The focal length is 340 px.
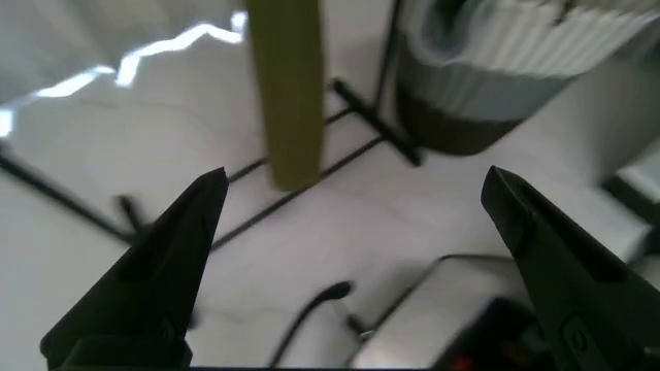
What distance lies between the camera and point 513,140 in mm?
1058

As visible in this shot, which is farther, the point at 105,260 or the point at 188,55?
the point at 188,55

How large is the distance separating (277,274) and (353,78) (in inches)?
27.11

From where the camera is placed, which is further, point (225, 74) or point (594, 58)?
point (225, 74)

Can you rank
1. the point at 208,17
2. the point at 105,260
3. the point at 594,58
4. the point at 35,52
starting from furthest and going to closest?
the point at 208,17
the point at 35,52
the point at 105,260
the point at 594,58

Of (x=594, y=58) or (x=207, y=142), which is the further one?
(x=207, y=142)

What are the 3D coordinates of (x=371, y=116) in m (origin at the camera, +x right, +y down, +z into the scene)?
(0.134, -0.209, 1.032)

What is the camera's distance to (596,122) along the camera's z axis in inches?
43.01

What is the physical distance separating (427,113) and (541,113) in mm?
493

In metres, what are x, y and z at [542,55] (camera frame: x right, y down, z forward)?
(0.447, -0.270, 0.694)

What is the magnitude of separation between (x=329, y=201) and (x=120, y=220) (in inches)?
21.71

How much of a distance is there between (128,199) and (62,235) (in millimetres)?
181

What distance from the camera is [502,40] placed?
666 mm

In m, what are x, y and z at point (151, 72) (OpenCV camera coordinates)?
(-0.600, -0.380, 1.130)

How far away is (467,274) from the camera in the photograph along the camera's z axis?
56.2cm

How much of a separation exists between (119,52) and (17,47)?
0.836 ft

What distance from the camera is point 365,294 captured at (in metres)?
0.812

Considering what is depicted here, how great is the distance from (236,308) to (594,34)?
3.117ft

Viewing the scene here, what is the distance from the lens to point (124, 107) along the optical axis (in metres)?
1.059

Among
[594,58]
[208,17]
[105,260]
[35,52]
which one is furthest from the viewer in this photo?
[208,17]

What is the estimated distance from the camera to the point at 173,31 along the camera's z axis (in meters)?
1.174

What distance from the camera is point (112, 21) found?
1047mm

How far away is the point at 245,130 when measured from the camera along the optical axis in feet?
3.353
